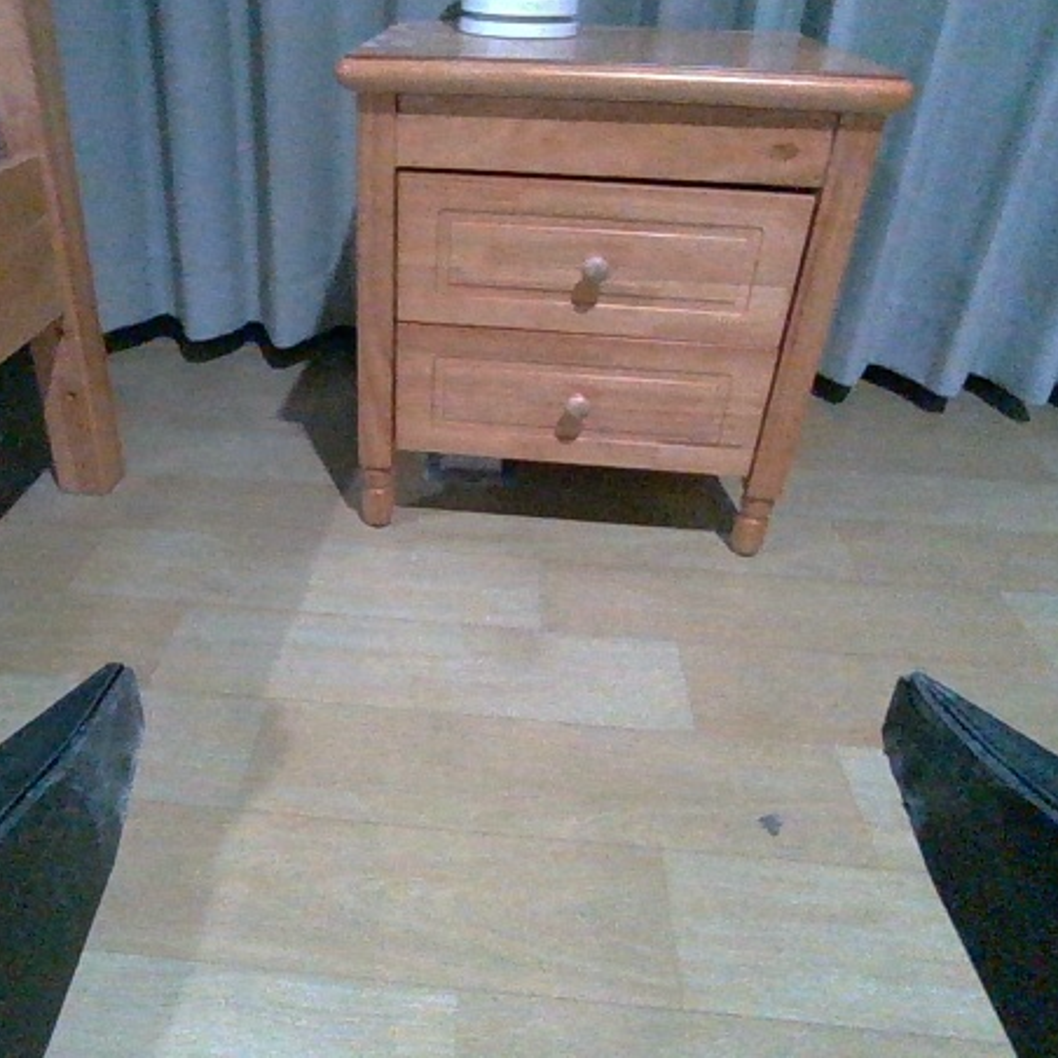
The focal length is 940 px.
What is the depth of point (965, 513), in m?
1.099
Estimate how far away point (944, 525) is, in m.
1.078
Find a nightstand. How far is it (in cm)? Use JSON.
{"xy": [609, 214], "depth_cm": 82.7}
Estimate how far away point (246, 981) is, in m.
0.593
